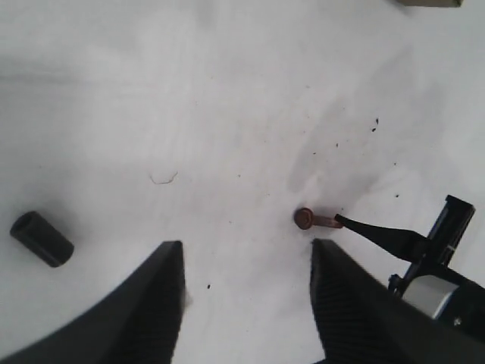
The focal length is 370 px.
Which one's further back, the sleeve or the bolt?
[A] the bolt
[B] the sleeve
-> A
